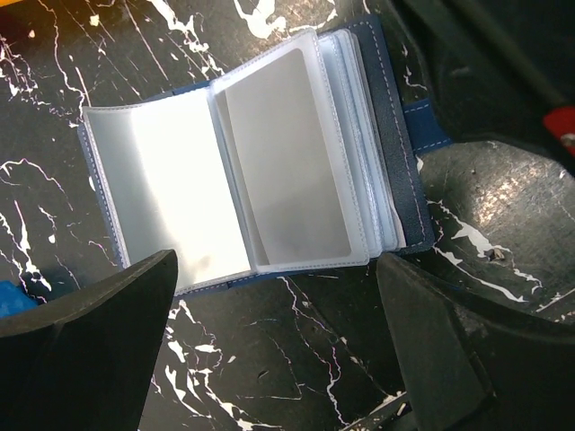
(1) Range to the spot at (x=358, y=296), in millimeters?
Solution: 169 millimeters
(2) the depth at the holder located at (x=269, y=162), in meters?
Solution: 0.156 meters
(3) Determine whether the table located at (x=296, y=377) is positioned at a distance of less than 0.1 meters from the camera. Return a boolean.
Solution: False
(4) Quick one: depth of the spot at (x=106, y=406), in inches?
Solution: 3.6 inches
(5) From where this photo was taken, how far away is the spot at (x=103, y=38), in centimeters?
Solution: 19.5 centimeters
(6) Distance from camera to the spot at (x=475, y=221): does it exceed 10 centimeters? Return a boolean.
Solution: True
